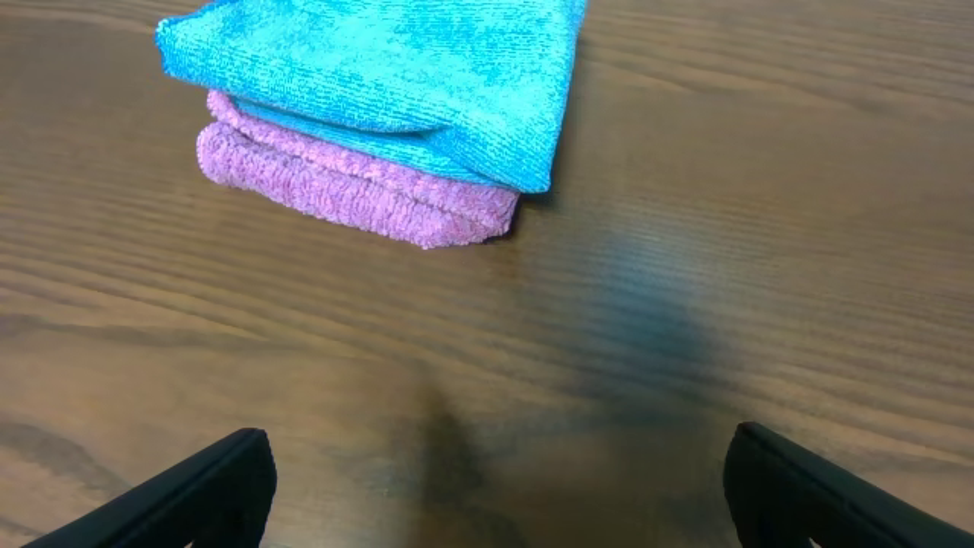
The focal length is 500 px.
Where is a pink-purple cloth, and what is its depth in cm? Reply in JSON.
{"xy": [358, 189], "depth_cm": 21.6}
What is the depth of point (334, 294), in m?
0.211
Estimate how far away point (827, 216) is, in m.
0.225
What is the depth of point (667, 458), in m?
0.174
